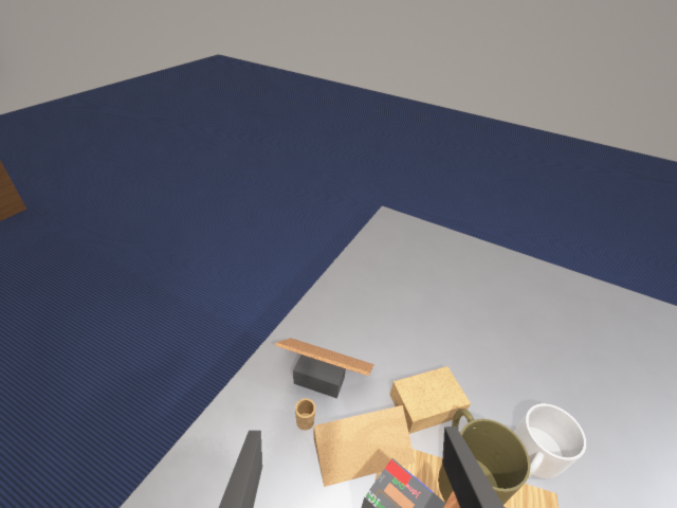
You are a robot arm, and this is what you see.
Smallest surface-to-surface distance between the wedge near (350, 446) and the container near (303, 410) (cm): 1.5
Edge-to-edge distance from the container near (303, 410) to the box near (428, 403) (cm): 13.6
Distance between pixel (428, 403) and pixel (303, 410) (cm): 20.2
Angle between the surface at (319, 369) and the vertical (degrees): 90
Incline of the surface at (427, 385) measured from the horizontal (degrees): 0
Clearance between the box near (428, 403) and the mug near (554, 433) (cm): 7.5
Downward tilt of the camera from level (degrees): 40
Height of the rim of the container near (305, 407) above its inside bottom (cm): 3.8
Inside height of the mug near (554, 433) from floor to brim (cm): 6.6
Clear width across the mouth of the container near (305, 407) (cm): 2.6
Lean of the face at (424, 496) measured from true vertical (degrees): 90
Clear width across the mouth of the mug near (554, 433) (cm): 7.6
